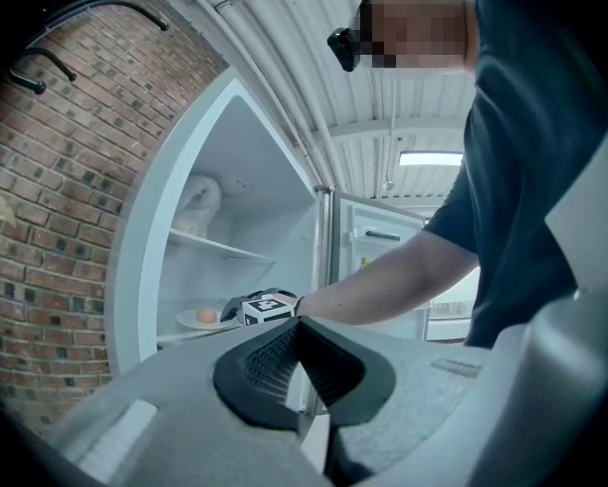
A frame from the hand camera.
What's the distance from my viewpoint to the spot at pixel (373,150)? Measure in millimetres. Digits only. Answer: 1846
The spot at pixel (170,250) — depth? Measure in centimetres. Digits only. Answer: 42.6
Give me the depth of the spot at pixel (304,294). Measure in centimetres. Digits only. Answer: 48.8
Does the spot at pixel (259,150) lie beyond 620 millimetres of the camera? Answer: No.
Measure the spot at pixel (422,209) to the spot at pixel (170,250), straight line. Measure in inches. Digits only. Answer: 148.2
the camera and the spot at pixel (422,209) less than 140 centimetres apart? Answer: No.
